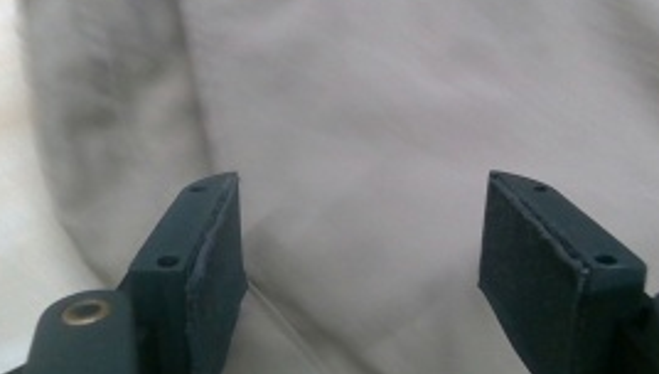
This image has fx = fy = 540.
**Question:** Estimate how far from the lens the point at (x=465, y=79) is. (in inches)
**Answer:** about 7.7 inches

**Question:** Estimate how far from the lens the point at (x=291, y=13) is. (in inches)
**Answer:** about 7.5 inches

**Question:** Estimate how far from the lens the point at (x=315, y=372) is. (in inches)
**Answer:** about 5.1 inches

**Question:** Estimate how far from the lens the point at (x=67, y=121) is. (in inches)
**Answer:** about 6.0 inches

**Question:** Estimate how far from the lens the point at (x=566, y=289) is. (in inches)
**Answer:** about 2.9 inches

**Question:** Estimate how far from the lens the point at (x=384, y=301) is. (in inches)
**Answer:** about 5.6 inches

